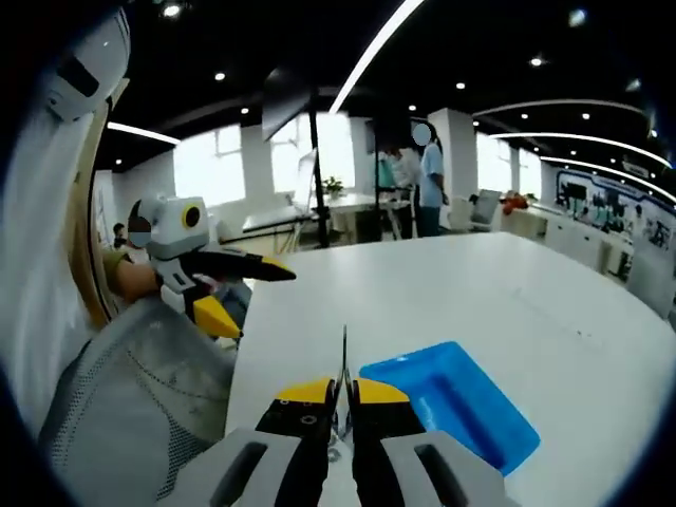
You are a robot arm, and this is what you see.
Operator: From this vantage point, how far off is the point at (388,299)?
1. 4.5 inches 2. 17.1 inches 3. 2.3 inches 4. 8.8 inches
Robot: 2
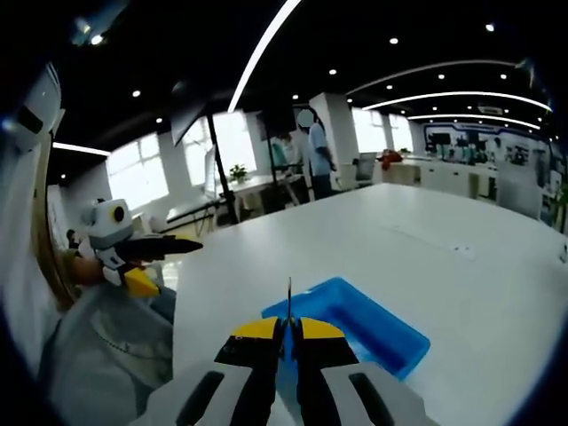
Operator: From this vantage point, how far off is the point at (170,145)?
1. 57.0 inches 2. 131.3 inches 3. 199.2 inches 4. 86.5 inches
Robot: 2
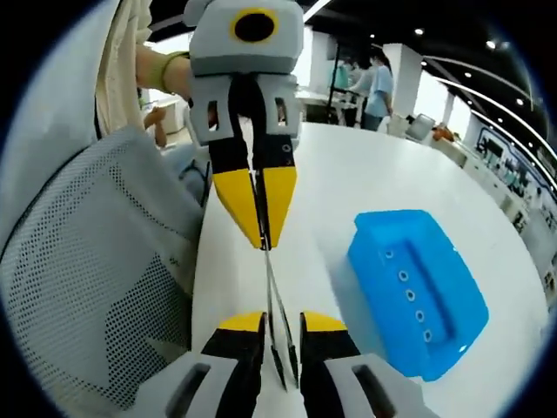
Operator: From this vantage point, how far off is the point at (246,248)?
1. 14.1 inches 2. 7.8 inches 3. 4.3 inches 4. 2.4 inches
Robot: 2
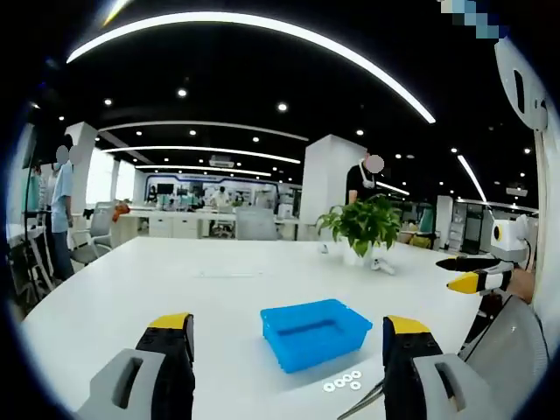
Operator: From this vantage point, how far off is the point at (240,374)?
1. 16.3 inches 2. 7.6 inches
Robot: 2
